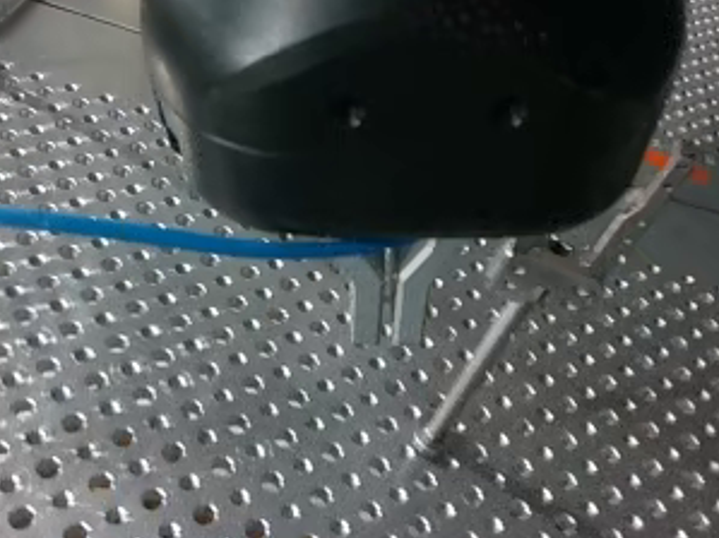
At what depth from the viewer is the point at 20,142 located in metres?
0.368

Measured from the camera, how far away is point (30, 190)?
0.350m

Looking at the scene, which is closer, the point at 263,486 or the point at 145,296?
the point at 263,486

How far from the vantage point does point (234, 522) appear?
26.9cm

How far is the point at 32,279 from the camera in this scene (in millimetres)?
316

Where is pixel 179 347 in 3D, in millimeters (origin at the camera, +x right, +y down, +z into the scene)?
(-78, 34, 312)

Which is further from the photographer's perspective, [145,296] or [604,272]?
[145,296]

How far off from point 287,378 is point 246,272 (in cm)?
6.2

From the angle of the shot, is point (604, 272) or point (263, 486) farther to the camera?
point (263, 486)

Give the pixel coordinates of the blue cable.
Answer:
[58, 224]

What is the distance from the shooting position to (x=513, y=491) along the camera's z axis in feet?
1.000

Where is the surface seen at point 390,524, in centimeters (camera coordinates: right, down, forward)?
(1.2, 9.9, 28.2)

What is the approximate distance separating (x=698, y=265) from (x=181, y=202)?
29.3cm

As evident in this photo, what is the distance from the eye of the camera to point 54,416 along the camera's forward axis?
0.913ft

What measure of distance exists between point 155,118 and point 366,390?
0.650 feet

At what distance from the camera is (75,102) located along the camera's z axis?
39.9cm

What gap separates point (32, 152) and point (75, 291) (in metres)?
0.093

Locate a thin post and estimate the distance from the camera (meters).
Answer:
[472,375], 0.269 meters

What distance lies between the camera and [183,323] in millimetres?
323
